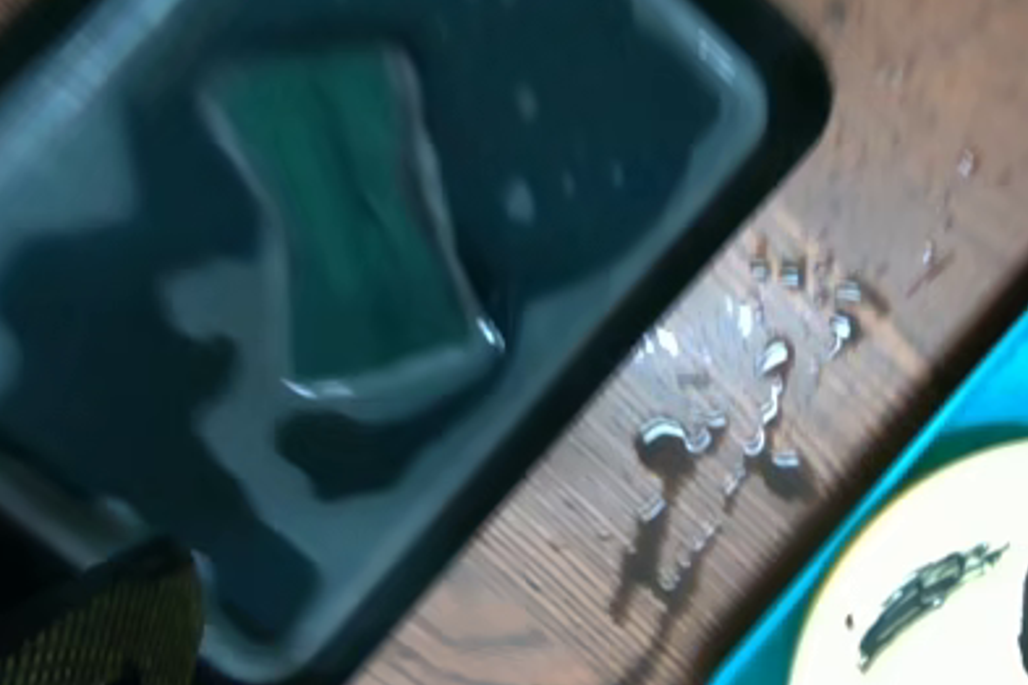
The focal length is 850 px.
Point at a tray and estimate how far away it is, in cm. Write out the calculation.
Position in the image: (37, 409)
Opposite edges: (29, 11), (536, 452)
Size in the image = √((536 - 29)² + (452 - 11)²) = 672 px
True size ≈ 19.7 cm
Distance = focal length · true size / size in the image = 850 · 19.7 / 672 = 24.9 cm
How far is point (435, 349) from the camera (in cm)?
26.5
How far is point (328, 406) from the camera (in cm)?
26.1
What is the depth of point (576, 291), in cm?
27.2
